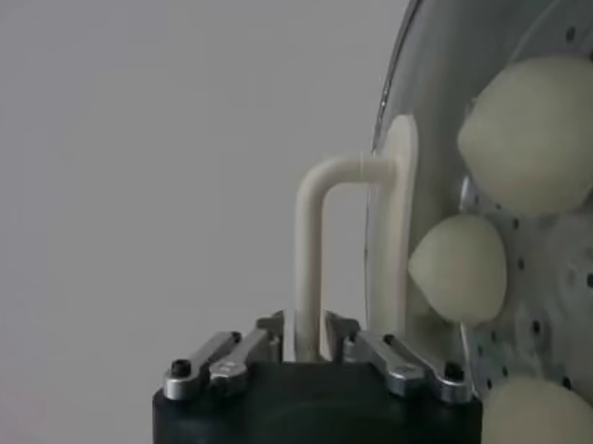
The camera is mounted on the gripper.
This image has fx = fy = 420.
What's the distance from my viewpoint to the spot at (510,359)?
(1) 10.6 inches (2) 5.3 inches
(1) 10.6 inches
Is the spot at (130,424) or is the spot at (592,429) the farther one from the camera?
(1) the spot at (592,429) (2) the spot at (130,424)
(2) the spot at (130,424)
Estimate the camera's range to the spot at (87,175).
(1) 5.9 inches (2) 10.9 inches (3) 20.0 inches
(3) 20.0 inches
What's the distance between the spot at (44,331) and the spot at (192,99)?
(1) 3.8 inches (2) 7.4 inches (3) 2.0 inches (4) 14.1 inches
(4) 14.1 inches
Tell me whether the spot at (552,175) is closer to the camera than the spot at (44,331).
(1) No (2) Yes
(2) Yes
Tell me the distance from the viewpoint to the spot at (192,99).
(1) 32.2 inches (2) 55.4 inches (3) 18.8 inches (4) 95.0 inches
(3) 18.8 inches
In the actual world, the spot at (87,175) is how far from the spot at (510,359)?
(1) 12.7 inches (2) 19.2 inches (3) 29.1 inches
(2) 19.2 inches
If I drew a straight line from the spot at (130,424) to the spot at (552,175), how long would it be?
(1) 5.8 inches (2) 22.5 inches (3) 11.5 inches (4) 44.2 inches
(2) 22.5 inches
